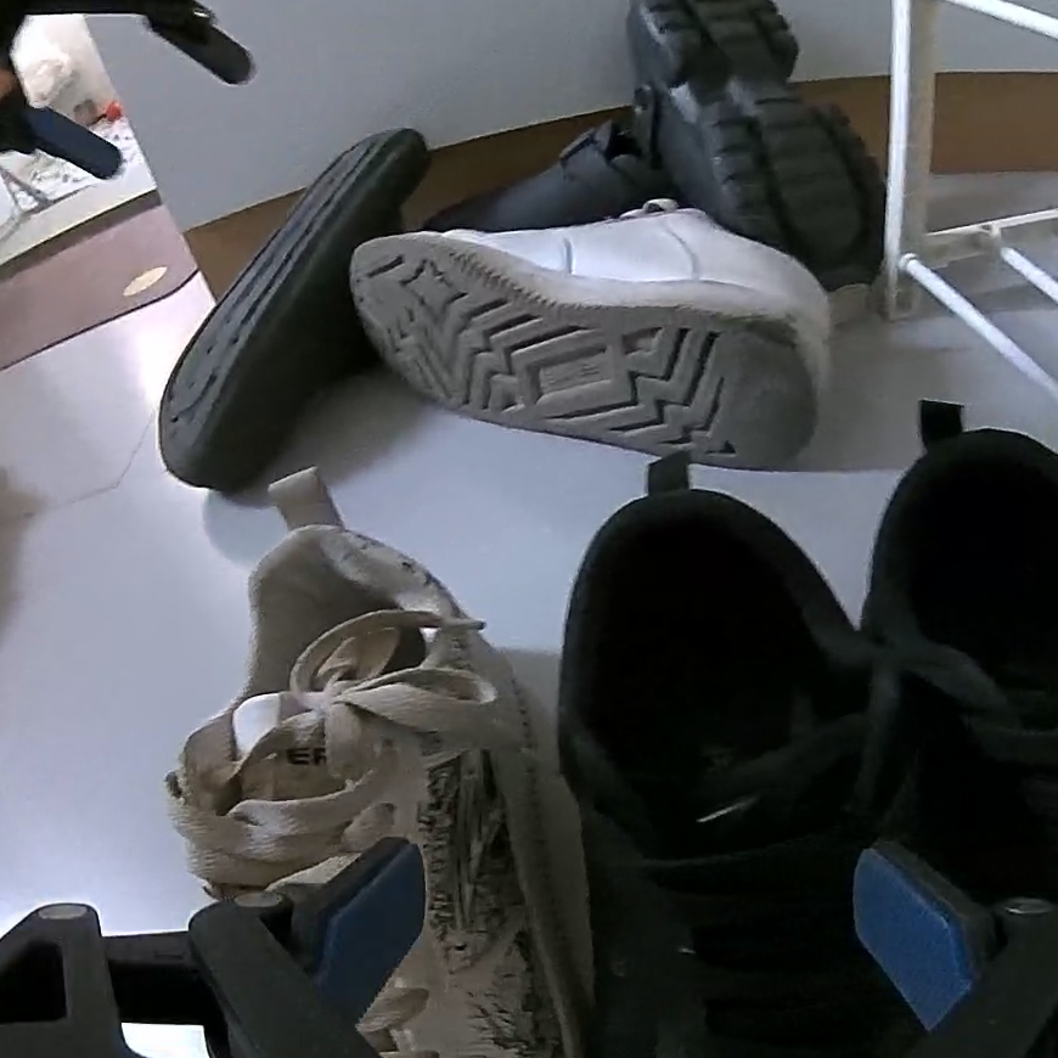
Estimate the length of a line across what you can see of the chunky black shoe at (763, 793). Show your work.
True size ≈ 7.5 cm
Edges: (578, 803), (892, 787)
Apparent size = √((892 - 578)² + (803 - 787)²) = 314 px
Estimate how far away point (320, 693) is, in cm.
24.3
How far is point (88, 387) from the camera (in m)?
0.681
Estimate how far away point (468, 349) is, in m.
0.468
